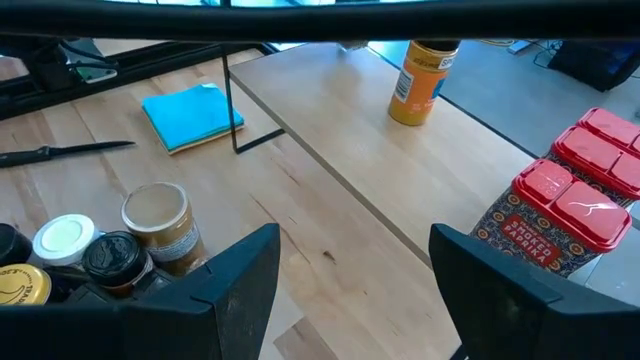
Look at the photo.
- Which way should the wrist camera pan, left or right, to push the black lid @ 114,256 out of the image soonest? Format: JSON
- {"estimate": "right"}
- To drag a selection box from the center of the thin black shelf leg @ 263,140 to the center of the black lid @ 114,256 in top-origin pixel coordinates, would the y displacement be positive or negative? Format: JSON
- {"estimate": "positive"}
- If a bug swapped left and right in a detector, which object would it wrongly call the left one, the thin black shelf leg @ 263,140 or the black lid @ 114,256? Format: JSON
- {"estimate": "the thin black shelf leg"}
- Using the usual image convention with the origin at the top-left corner, which has a smaller row index: the thin black shelf leg @ 263,140 or the black lid @ 114,256? Format: JSON
- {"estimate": "the thin black shelf leg"}
- Measuring the thin black shelf leg @ 263,140's sideways offset from the gripper along the camera's left-to-right axis, is it positive or negative? Format: JSON
- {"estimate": "negative"}
- If a lamp at the camera lit two equally pale objects, which would get more light, the thin black shelf leg @ 263,140 or the black lid @ 114,256? Format: JSON
- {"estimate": "the black lid"}
